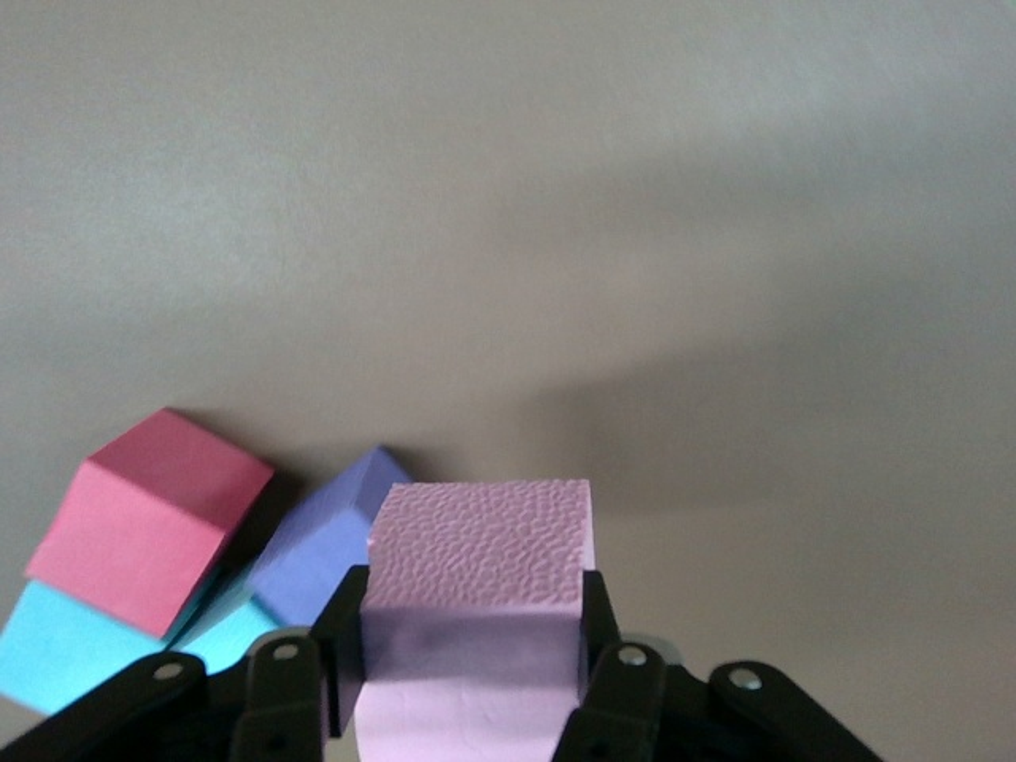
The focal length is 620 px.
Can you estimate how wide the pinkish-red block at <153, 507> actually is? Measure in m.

0.060 m.

